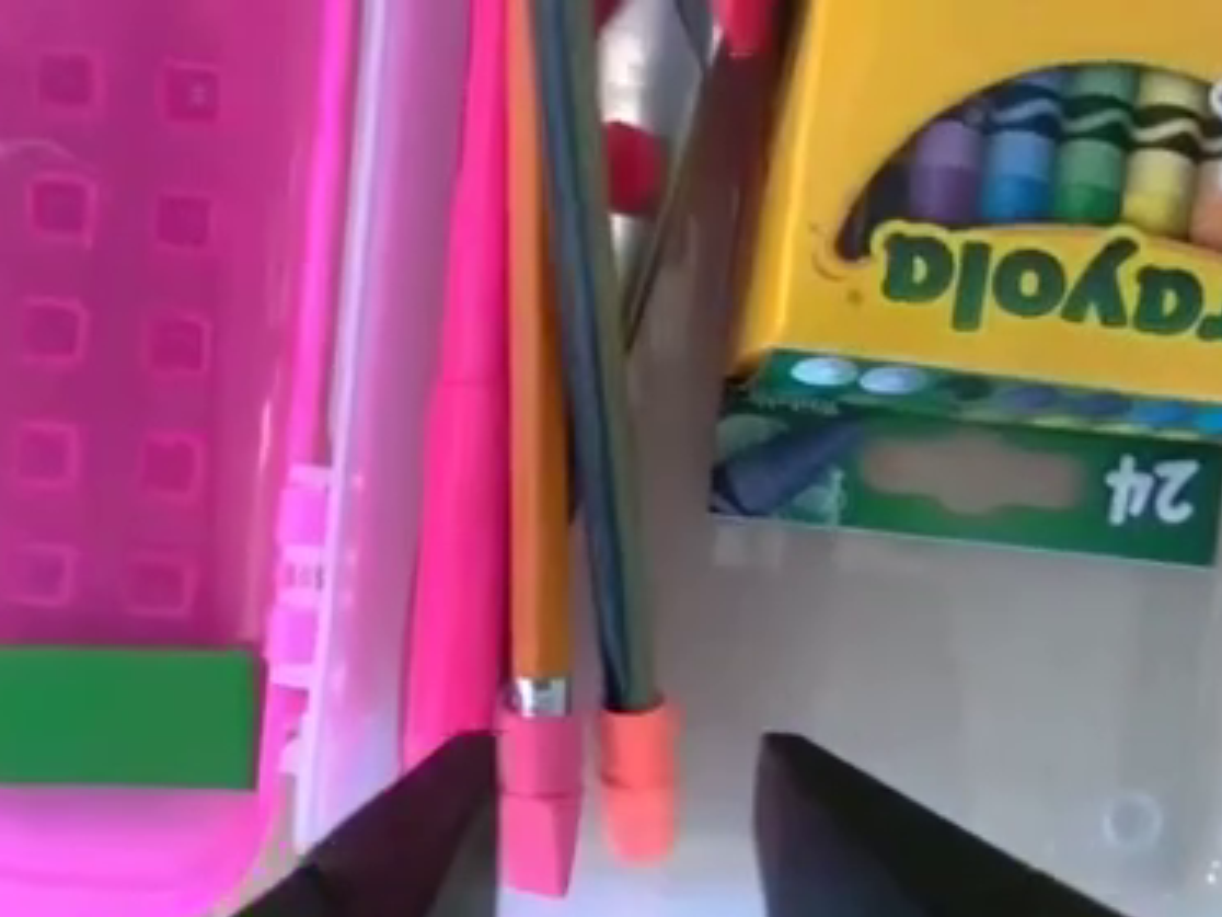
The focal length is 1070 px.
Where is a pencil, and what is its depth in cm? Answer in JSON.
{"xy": [537, 724], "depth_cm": 13.0}
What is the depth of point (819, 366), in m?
0.12
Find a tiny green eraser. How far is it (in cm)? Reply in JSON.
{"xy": [41, 711], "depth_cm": 14.6}
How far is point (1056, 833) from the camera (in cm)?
15.2
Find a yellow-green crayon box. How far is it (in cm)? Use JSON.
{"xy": [1092, 202], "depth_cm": 11.5}
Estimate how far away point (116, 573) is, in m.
0.15
